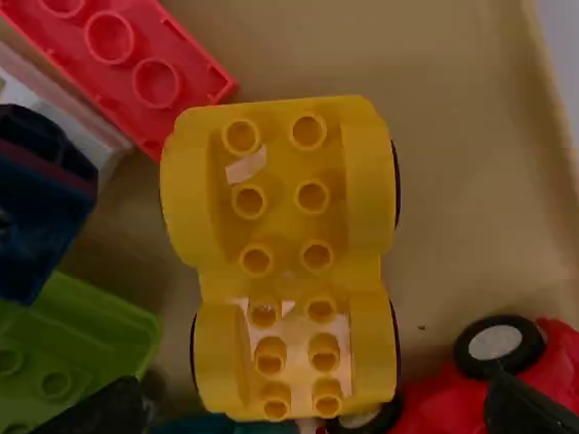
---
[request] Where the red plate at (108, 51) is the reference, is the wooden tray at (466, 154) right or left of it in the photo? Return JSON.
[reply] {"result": "right"}
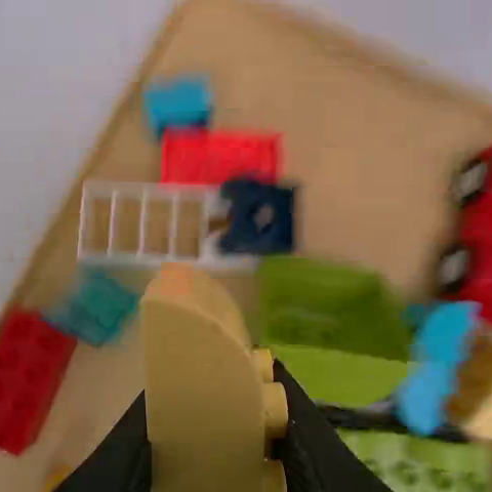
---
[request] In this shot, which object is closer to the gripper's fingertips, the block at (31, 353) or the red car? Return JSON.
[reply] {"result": "block"}
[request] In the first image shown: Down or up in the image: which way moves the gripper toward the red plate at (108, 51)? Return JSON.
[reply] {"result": "up"}
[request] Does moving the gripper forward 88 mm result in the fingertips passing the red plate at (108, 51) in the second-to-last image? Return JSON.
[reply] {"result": true}
